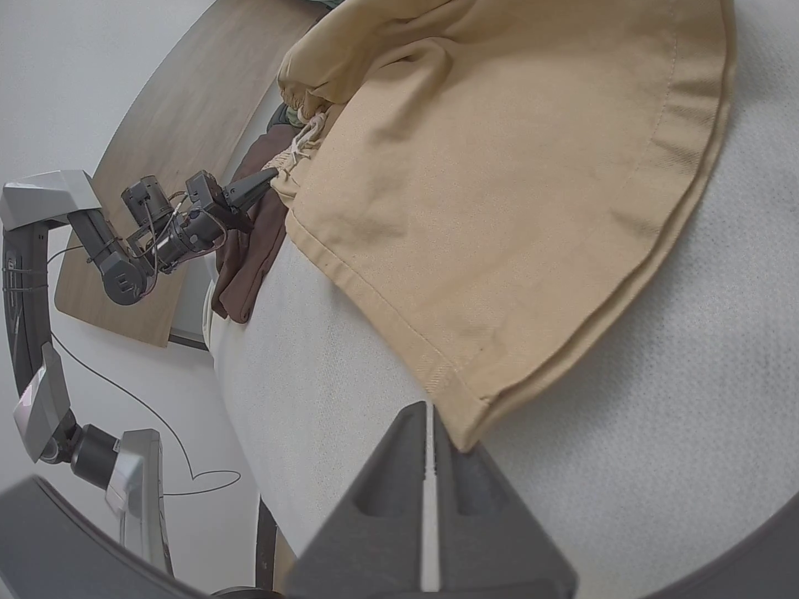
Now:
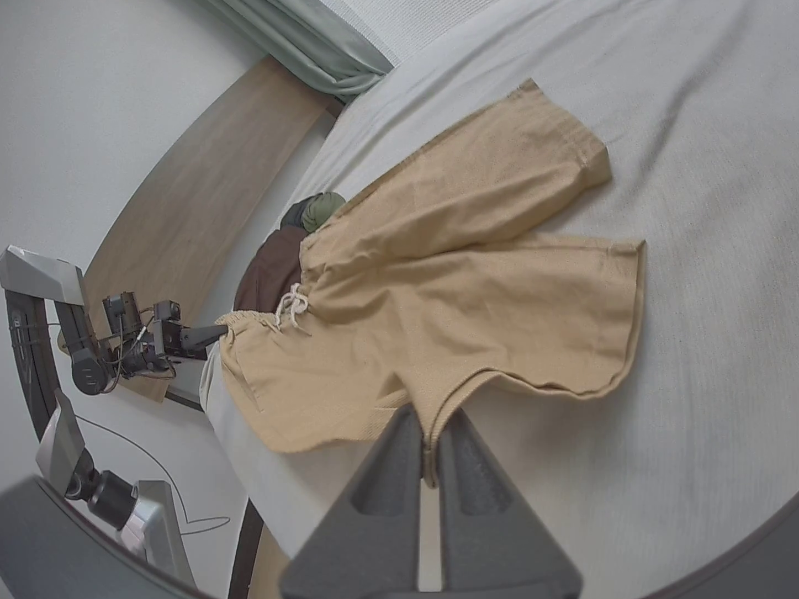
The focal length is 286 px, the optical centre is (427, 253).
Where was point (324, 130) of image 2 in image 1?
hidden
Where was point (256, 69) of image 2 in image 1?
out of view
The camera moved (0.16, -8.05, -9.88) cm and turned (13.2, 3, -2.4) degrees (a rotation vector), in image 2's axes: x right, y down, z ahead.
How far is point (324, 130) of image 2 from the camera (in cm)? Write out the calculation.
In image 1: hidden, so can't triangulate
Depth by eye ≈ 133.2 cm
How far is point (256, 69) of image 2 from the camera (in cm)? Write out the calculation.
In image 1: out of view, so can't triangulate
Depth by eye ≈ 102.7 cm
